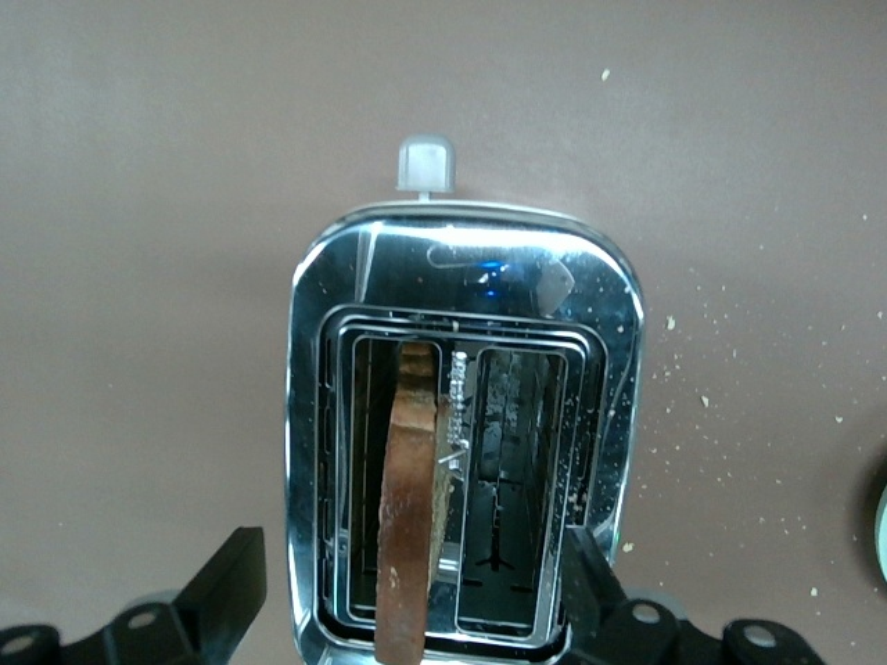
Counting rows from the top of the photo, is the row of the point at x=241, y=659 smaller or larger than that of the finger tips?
larger
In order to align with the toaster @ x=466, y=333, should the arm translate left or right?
right
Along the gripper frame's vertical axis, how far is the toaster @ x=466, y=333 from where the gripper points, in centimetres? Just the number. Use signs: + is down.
-5.9
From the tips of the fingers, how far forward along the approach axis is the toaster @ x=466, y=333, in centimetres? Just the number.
5.9
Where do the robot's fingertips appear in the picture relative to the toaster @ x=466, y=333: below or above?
below
